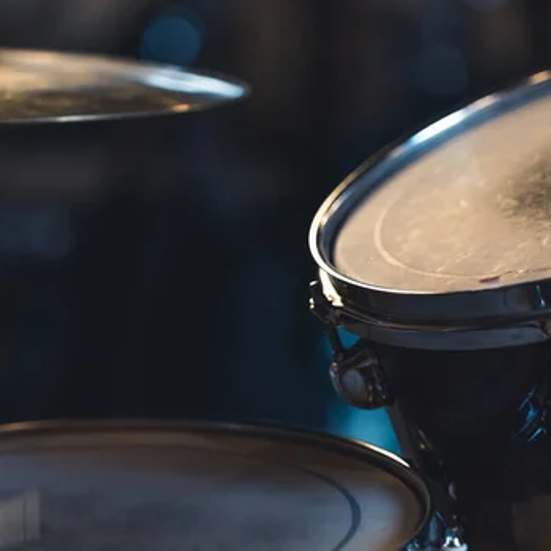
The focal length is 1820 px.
distance camera the drum lug @ column 350, row 361
Use a full sentence.
Answer:
In camera coordinates, the drum lug @ column 350, row 361 has a depth of 83.9 centimetres.
Distance from the point at column 550, row 227 to the drum lug @ column 350, row 361? Use a full sentence.
Answer:
Taking depth into account, the drum lug @ column 350, row 361 and the point at column 550, row 227 are 11.0 centimetres apart.
Has the point at column 475, row 425 got more than 110 centimetres of space between it and the camera?
Answer:
No
